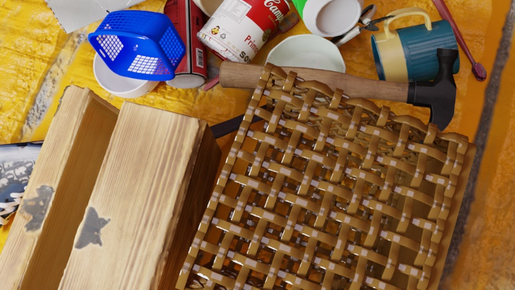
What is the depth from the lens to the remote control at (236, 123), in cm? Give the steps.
Opposite edges: (213, 135), (260, 117)
Real size across the view ≈ 7.1 cm
Size in pixels = sqrt((260 - 213)^2 + (135 - 117)^2) = 50 px
Focal length ≈ 550 px
Distance = focal length * real size / size in pixels = 550 * 7.1 / 50 = 78.1 cm
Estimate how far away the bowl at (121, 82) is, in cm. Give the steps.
Opposite edges: (93, 59), (154, 88)
Real size across the view ≈ 10.4 cm
Size in pixels = sqrt((154 - 93)^2 + (88 - 59)^2) = 68 px
Distance = focal length * real size / size in pixels = 550 * 10.4 / 68 = 84.1 cm
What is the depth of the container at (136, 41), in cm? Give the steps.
Opposite edges: (89, 44), (184, 44)
Real size across the view ≈ 13.2 cm
Size in pixels = 184 - 89 = 95 px
Distance = focal length * real size / size in pixels = 550 * 13.2 / 95 = 76.4 cm
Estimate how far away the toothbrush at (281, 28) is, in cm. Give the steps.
Opposite edges: (204, 90), (297, 14)
Real size across the view ≈ 18.4 cm
Size in pixels = sqrt((297 - 204)^2 + (90 - 14)^2) = 120 px
Distance = focal length * real size / size in pixels = 550 * 18.4 / 120 = 84.3 cm
